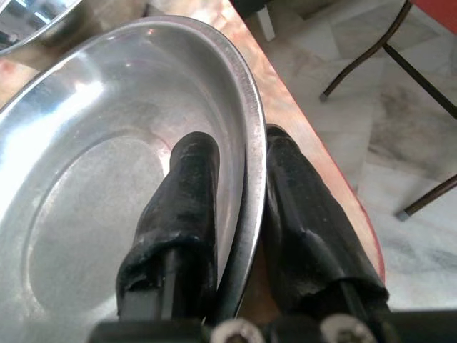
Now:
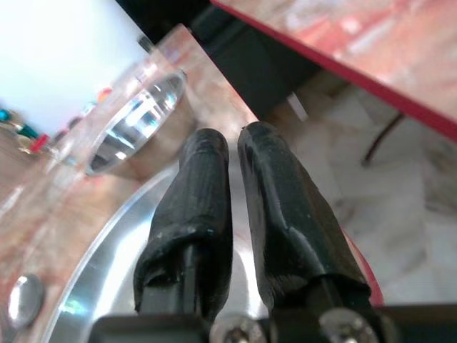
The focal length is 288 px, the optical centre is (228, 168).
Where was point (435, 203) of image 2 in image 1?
[377, 145]
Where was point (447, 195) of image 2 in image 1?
[389, 139]
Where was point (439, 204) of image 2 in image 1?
[381, 147]
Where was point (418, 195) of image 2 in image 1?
[364, 136]
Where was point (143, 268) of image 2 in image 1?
on the gripper
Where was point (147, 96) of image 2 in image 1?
out of view
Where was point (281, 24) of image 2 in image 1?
out of view
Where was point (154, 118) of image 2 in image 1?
out of view
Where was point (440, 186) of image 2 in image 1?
[386, 130]
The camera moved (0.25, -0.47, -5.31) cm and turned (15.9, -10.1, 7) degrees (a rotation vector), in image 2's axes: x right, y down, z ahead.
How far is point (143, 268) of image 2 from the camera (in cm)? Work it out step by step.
In image 1: it moves with the camera, so can't triangulate
Estimated depth ≈ 6.7 cm
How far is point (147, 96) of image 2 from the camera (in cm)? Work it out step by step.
In image 1: out of view, so can't triangulate
Estimated depth ≈ 31.8 cm
